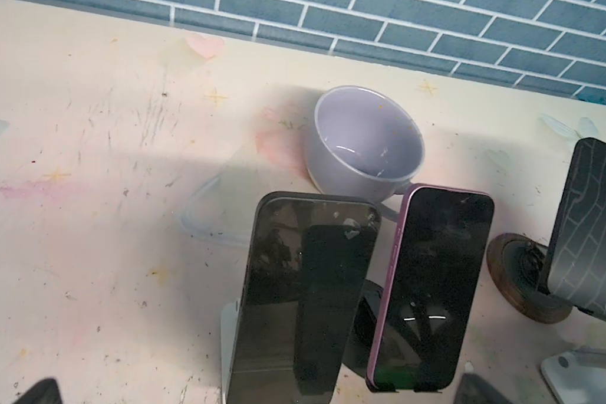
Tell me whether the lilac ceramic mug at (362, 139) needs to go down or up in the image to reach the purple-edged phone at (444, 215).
Down
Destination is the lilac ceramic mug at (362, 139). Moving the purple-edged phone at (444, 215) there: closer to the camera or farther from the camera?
Farther
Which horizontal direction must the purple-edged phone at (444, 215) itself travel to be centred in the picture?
Left
